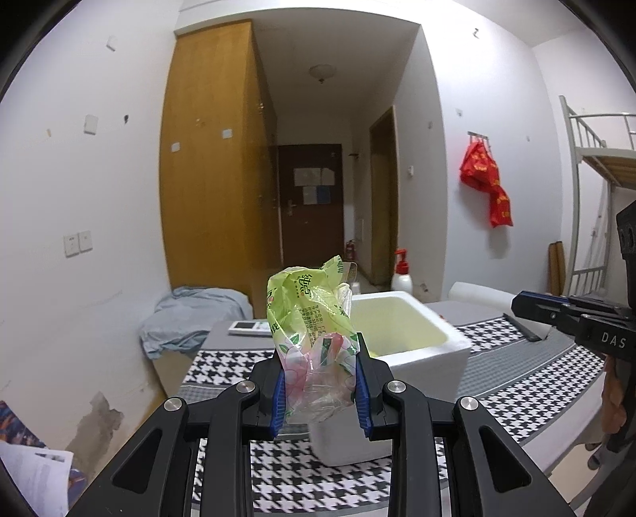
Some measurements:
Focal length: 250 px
the white foam box at pixel (413, 338) depth from viewpoint ... 0.3 m
Euclidean the white foam box at pixel (413, 338)–the spot at pixel (490, 137) ... 1.8 m
Euclidean distance the spot at pixel (297, 160) to the crumpled green plastic pack at pixel (310, 314) ... 4.0 m
depth at the crumpled green plastic pack at pixel (310, 314) ... 0.1 m
depth to the spot at pixel (490, 137) ... 1.2 m
the spot at pixel (297, 160) distance to camera ... 3.7 m
the spot at pixel (299, 217) observed depth ... 3.9 m
the spot at pixel (281, 329) camera range ... 0.1 m
